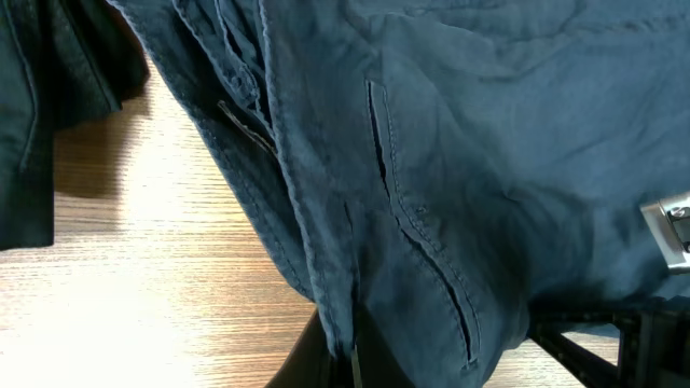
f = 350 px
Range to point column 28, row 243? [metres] Estimated at 0.162 metres.
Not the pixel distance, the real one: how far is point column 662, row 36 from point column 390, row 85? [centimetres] Around 19.2 centimetres.
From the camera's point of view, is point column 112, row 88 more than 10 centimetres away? yes
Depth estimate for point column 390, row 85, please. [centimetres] Its depth is about 20.8 centimetres.
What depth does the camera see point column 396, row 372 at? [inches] Depth: 2.3 inches.
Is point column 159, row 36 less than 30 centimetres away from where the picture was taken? yes
